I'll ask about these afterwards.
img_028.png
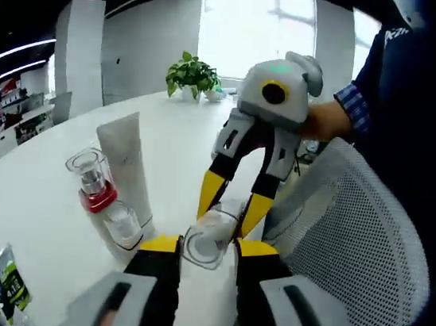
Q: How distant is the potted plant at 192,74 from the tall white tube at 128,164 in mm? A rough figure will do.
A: around 1007 millimeters
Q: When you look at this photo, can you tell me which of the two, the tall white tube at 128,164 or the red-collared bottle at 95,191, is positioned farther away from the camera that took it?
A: the tall white tube
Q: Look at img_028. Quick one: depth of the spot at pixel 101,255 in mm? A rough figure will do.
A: around 183 millimeters
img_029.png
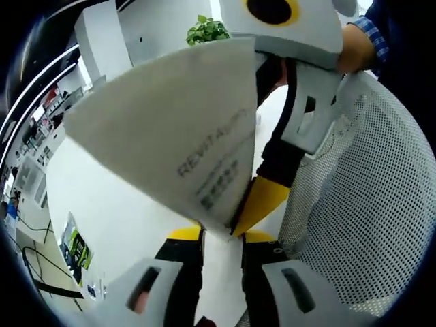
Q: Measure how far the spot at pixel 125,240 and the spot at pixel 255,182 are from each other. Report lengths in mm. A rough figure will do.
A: around 225 millimeters
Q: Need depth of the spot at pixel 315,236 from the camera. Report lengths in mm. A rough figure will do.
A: around 137 millimeters
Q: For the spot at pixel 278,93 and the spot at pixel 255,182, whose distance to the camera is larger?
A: the spot at pixel 278,93
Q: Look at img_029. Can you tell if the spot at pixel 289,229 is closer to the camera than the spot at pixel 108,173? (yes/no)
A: yes
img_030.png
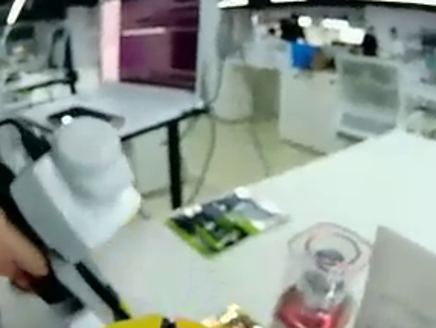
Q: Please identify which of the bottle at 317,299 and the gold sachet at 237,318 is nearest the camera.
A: the bottle
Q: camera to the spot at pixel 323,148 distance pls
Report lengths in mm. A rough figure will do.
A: around 2817 millimeters
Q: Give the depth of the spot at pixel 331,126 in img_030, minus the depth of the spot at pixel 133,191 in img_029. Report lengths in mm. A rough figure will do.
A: 2462 millimeters
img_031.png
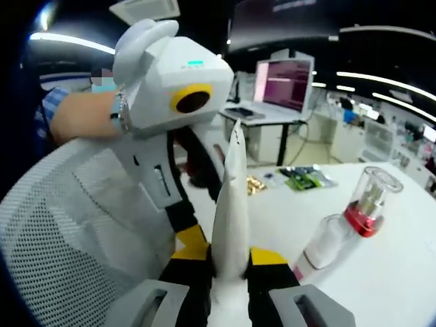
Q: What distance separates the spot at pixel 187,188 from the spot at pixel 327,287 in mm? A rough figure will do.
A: around 332 millimeters
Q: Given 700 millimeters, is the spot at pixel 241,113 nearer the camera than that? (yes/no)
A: yes
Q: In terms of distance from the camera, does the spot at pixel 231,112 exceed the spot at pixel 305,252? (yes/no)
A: yes
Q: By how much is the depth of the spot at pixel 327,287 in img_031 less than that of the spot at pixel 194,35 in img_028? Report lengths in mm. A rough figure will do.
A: 1983 millimeters
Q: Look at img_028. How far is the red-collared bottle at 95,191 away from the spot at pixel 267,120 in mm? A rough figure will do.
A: around 194 millimeters
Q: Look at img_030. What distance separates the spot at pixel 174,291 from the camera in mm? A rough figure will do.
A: around 337 millimeters
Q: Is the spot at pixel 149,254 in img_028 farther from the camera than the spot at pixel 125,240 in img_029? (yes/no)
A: no
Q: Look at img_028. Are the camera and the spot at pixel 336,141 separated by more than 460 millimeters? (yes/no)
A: no
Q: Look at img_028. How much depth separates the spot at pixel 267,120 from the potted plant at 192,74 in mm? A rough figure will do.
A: around 807 millimeters
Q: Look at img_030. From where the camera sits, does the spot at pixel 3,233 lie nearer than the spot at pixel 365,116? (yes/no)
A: yes
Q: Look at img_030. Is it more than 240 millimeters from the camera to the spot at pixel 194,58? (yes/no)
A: yes
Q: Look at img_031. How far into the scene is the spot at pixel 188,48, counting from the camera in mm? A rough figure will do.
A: around 79 millimeters
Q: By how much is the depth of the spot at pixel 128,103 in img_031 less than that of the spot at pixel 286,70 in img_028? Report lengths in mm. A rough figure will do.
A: 42 millimeters
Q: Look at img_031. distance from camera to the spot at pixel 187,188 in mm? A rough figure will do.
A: around 352 millimeters
